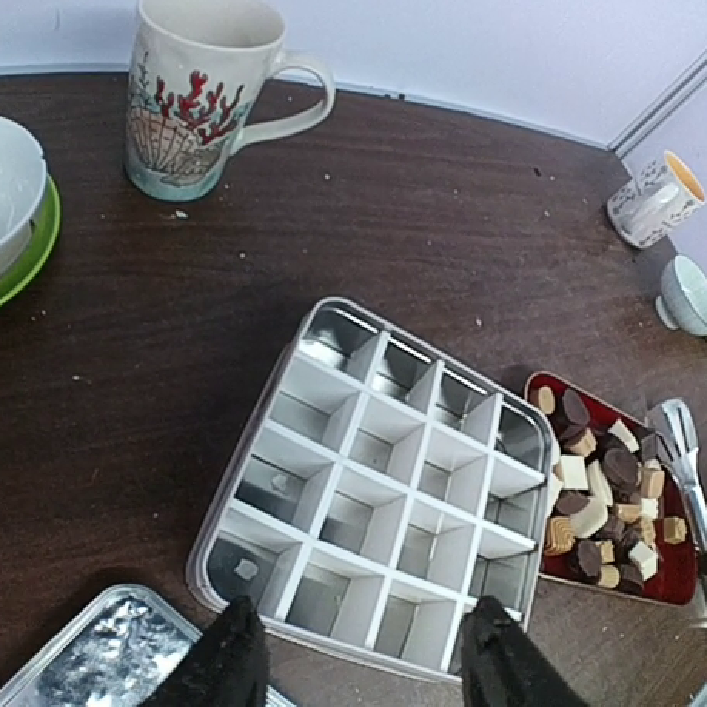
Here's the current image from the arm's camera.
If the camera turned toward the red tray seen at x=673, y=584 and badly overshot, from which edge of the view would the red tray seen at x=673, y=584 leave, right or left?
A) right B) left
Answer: B)
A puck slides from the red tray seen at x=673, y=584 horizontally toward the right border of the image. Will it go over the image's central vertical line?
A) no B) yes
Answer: A)
